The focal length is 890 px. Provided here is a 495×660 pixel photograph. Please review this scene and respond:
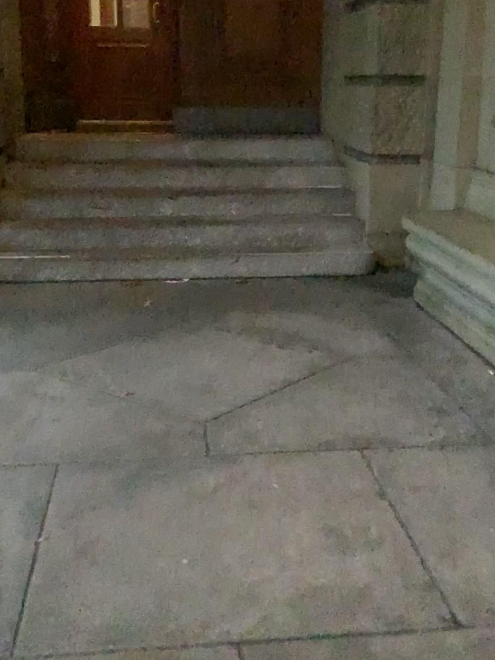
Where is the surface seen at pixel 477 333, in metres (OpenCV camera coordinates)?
(1.07, 0.02, 4.16)

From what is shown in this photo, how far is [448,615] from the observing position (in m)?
2.12

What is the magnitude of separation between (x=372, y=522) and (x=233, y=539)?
0.40m

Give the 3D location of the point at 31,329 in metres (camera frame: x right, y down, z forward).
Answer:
(-1.06, 0.00, 4.39)

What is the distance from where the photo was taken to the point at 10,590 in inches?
87.3

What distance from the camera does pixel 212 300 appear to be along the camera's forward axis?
4932mm

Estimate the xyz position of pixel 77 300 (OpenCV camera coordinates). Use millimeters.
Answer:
(-934, -167, 4912)

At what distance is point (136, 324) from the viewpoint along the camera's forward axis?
176 inches

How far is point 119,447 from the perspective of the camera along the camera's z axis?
3.04 metres

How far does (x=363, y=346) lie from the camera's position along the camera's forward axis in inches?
163

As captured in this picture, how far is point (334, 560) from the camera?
7.69ft

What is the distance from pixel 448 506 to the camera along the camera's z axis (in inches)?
104

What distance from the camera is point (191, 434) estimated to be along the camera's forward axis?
3142 mm
